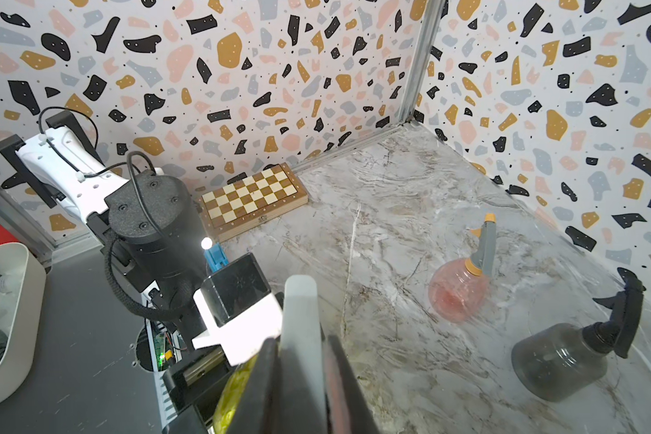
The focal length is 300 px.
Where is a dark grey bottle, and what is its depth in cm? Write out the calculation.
Pixel: (558, 359)
Endpoints: (525, 385), (642, 298)
Size in pixels = sqrt((642 - 525)**2 + (385 - 298)**2) = 146 px
Real size ~ 20.9 cm
Distance from the camera = focal length * real size / size in pixels = 300 * 20.9 / 146 = 42.9 cm
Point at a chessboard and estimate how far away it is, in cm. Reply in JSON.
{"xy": [269, 193], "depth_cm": 71.7}
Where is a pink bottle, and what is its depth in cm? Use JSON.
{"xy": [460, 279], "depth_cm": 50.0}
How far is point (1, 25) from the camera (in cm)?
43.0
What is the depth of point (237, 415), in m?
0.07
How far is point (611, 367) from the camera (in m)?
0.50
